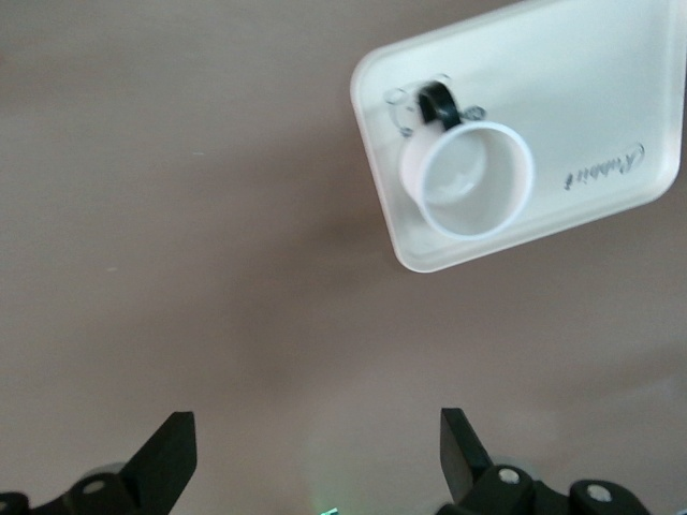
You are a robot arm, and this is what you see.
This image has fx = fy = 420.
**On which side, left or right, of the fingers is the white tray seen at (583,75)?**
right

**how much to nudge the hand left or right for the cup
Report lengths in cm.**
12.8 to the right

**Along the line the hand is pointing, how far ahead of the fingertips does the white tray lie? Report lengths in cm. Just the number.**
24.2

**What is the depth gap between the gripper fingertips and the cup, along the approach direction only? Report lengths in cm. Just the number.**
25.9

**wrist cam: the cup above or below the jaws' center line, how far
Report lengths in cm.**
12.9 up

